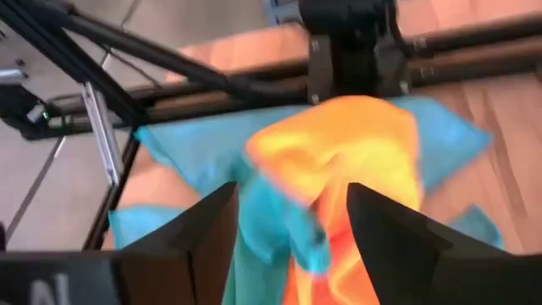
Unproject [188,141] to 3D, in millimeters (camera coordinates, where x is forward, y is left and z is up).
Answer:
(422, 125, 16)

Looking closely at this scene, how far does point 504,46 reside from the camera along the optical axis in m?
0.341

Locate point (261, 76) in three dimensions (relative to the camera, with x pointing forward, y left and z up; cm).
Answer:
(43.8, 1.4, 12.0)

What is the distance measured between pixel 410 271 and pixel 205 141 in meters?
0.366

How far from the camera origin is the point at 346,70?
0.352 meters

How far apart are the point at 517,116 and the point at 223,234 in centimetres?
35.9

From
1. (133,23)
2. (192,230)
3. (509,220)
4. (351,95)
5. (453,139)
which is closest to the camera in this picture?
(192,230)

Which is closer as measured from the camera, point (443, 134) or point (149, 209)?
point (443, 134)

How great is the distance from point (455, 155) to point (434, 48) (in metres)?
0.159

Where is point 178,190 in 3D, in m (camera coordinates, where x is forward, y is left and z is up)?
(0.391, 0.131, -0.054)

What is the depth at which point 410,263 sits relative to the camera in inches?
2.69

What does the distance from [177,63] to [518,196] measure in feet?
1.316

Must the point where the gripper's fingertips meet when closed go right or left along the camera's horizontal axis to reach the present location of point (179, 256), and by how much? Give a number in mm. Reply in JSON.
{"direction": "left", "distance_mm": 29}

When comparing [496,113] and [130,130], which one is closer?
[496,113]

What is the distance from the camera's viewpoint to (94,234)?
1.287ft

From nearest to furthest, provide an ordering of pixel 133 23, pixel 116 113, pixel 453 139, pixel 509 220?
pixel 509 220, pixel 453 139, pixel 116 113, pixel 133 23

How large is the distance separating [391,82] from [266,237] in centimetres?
24.2

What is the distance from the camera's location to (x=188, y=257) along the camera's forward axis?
58 millimetres

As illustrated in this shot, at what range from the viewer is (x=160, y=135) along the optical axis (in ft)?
1.481

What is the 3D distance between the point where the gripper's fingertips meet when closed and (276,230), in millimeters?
197

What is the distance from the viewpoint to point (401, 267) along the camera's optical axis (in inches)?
2.83

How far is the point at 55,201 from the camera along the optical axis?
1571 millimetres

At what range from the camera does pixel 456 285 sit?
0.054 m

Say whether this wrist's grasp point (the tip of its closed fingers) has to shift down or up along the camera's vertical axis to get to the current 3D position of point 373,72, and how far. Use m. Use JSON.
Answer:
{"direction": "up", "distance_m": 0.120}

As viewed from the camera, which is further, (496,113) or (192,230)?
(496,113)

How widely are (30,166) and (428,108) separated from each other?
2475 mm

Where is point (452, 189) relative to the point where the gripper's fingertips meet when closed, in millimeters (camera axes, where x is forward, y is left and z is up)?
(169, -176, -19)
